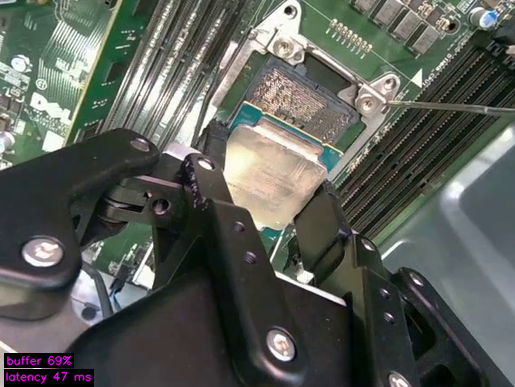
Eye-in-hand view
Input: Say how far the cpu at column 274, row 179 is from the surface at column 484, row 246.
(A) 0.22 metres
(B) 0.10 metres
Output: (B) 0.10 metres
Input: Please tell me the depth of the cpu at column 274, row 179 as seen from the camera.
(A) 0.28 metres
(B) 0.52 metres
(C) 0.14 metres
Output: (C) 0.14 metres
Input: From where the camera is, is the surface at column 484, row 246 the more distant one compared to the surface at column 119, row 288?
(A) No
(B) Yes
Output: (A) No
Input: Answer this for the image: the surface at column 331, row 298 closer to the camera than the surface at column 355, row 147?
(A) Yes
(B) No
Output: (A) Yes
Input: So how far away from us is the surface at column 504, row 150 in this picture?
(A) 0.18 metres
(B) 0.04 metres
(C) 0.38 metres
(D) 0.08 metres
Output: (A) 0.18 metres
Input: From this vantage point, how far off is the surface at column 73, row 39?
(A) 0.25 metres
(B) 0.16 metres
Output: (B) 0.16 metres
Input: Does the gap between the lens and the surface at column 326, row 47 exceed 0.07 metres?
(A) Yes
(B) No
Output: (A) Yes
